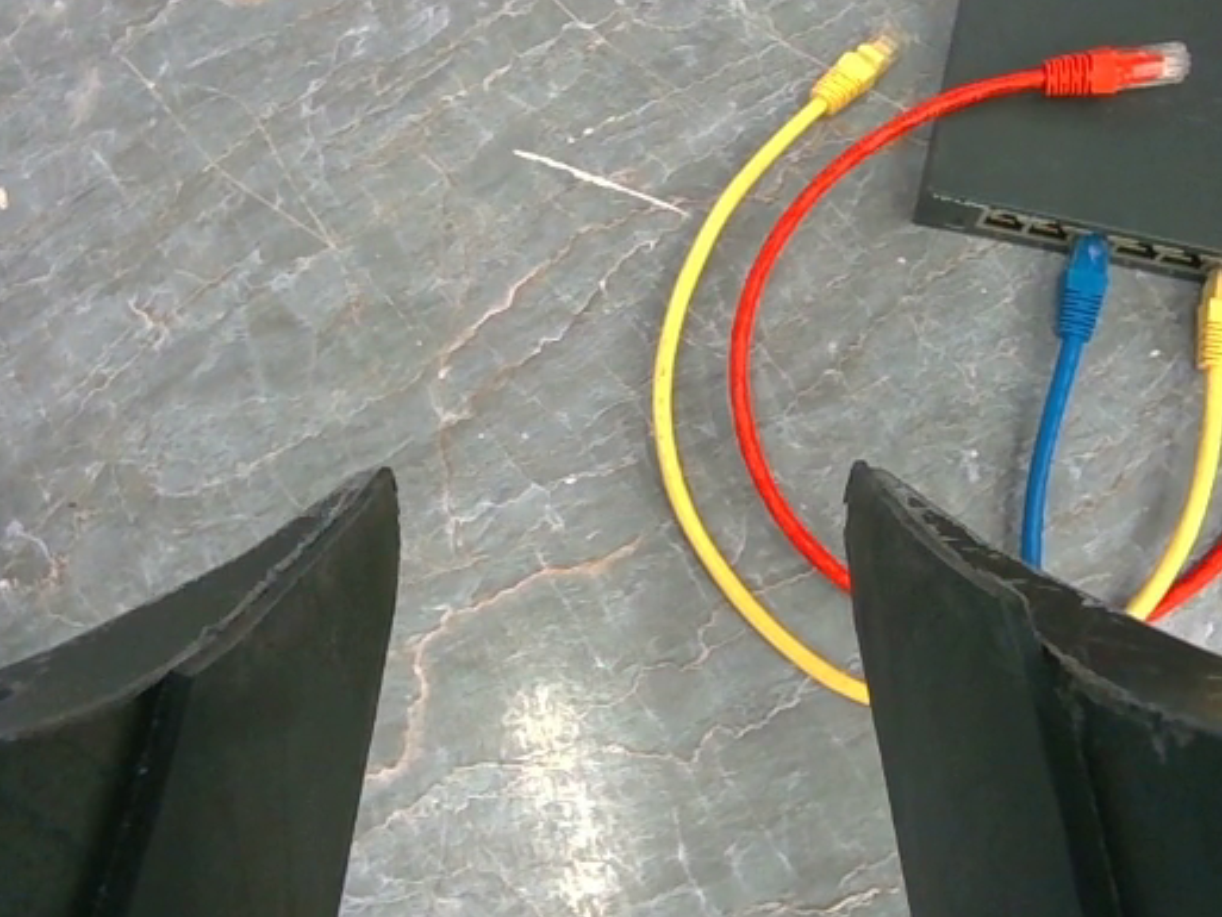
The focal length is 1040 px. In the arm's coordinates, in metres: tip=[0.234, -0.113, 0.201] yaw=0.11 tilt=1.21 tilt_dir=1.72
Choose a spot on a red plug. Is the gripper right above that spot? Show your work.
Red plug: at (1108, 67)
Where the gripper would land: (684, 617)
Gap right in the image ~ 0.141 m
Gap up in the image ~ 0.165 m
Image right, in the arm's axes = (cos(yaw), sin(yaw)) = (cos(0.11), sin(0.11)) = (0.994, 0.110)
Image up, in the arm's axes = (-sin(yaw), cos(yaw)) = (-0.110, 0.994)
Move = gap right * image right + gap up * image up = 0.141 * (0.994, 0.110) + 0.165 * (-0.110, 0.994) = (0.122, 0.180) m
Target = tip + move = (0.234, -0.113) + (0.122, 0.180) = (0.356, 0.067) m
Distance to move = sqrt(0.122**2 + 0.180**2) = 0.217 m
Lined up (within 0.02 m)? 0.217 >= 0.02, so no
